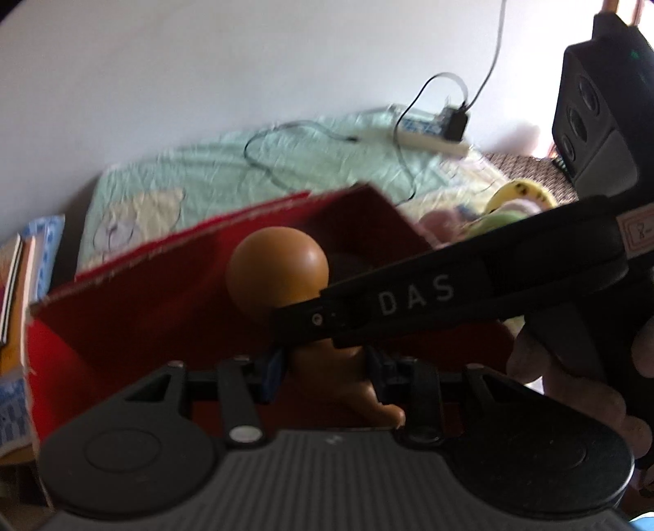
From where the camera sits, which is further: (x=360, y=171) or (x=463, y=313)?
(x=360, y=171)

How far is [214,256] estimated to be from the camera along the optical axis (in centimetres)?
21.0

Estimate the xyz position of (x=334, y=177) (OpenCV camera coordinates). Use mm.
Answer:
(-3, -150, 468)

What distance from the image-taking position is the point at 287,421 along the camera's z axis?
226 millimetres

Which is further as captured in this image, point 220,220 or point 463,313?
point 220,220

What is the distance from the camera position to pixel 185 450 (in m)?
0.05

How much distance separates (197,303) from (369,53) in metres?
0.60

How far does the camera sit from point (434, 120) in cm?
59.1

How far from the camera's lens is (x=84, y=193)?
44.4 centimetres

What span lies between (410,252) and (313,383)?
0.14 metres

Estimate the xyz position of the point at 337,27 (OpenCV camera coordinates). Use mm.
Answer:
(1, -475, 451)

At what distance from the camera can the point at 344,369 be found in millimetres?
128

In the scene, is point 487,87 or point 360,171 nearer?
point 360,171

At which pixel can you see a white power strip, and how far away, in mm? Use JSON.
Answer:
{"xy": [433, 137], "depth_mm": 541}

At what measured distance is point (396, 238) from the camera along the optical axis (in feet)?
0.78

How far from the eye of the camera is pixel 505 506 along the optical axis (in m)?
0.04

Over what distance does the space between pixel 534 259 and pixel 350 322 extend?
0.05 meters

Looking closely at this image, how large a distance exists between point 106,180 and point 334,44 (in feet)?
1.67
